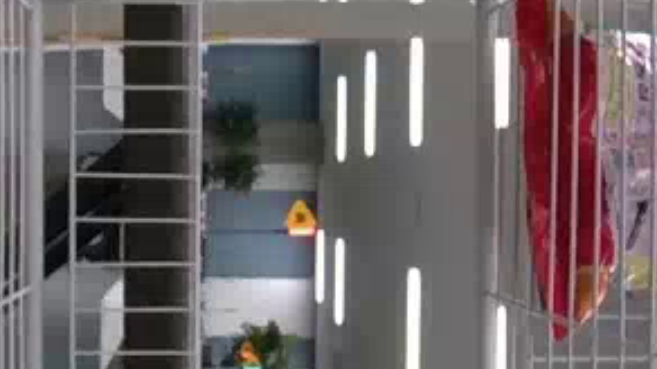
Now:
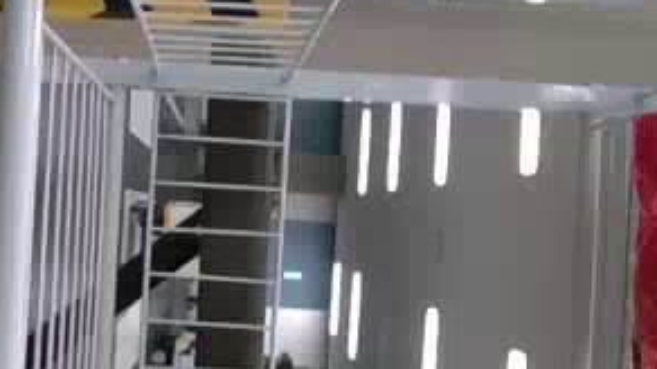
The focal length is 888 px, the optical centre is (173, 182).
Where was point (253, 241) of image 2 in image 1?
[173, 138]
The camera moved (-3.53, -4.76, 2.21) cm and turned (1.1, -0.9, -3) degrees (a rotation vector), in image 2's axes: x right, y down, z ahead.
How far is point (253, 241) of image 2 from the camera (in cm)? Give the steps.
In image 1: (173, 138)
Lens distortion: small
Corrected for the turn = (173, 138) rotated by (-1.1, 0.9, 3) degrees = (189, 155)
Shift in y = 155 - 241 = -86 px
Pixels from centre = 155 - 182 = -27 px
Depth = (focal length * move down - pixels from centre * move ahead) / shift = (888 * (-4.76) - (-27) * 2.21) / (-86) = (-4226.88 - (-59.67)) / (-86) = -4167.21 / (-86) = 48.5 cm
